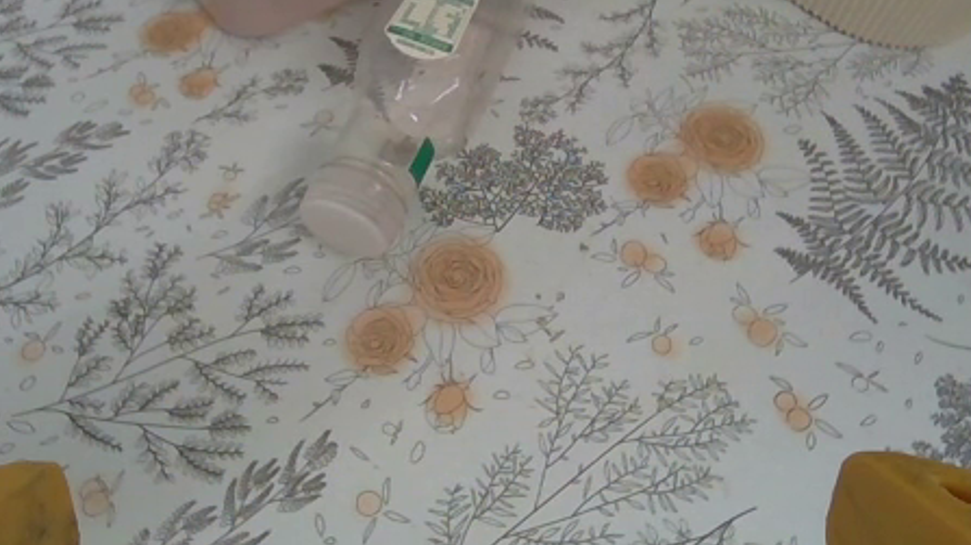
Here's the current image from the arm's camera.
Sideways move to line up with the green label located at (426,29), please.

left 8 mm

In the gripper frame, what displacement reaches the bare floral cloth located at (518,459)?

right 28 mm, down 162 mm, forward 179 mm

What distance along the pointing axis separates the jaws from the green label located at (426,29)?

approx. 285 mm

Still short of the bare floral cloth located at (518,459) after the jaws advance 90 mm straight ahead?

yes

